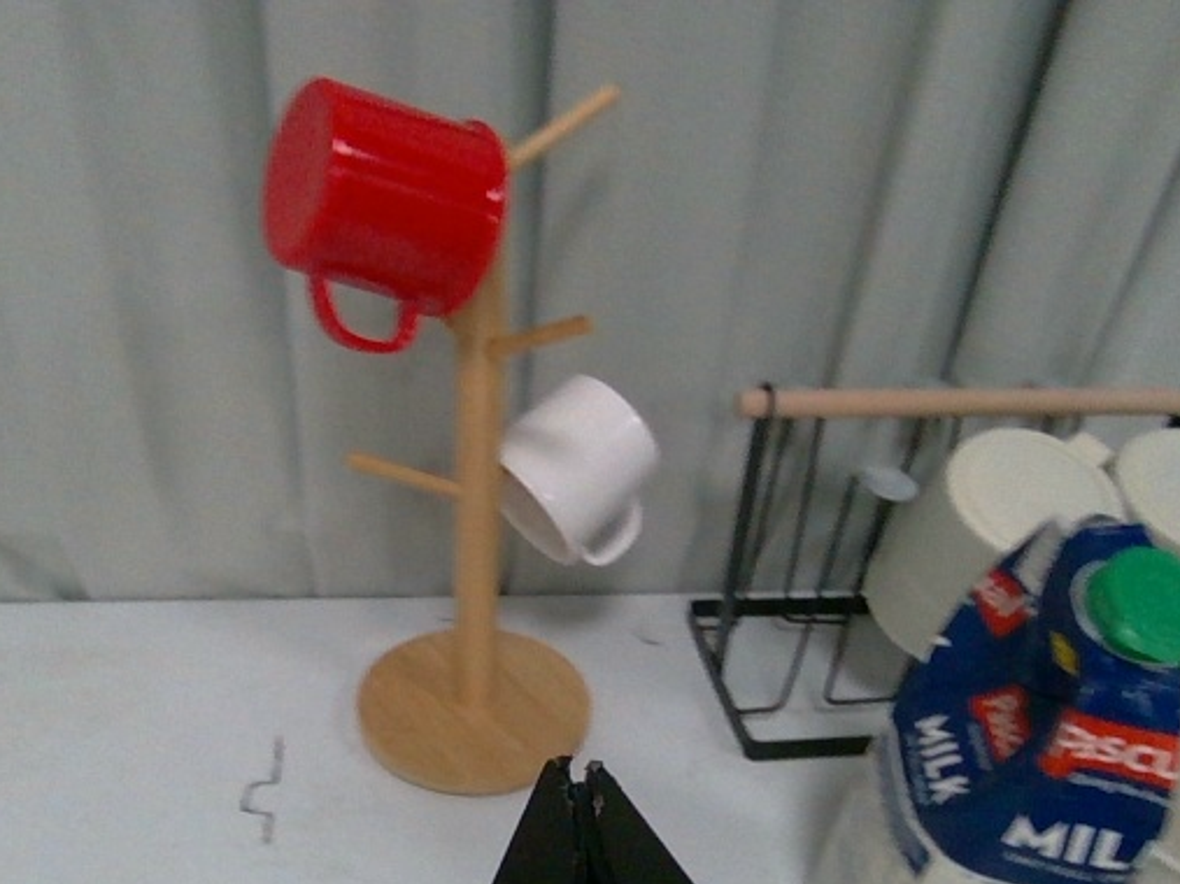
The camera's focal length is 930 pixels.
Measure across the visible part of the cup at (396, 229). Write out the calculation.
Real size ≈ 8.9 cm
Edges: (263, 191), (491, 256)
Size in pixels = √((491 - 263)² + (256 - 191)²) = 237 px
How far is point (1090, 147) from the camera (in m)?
0.434
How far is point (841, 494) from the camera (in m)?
0.539
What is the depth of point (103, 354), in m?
0.471
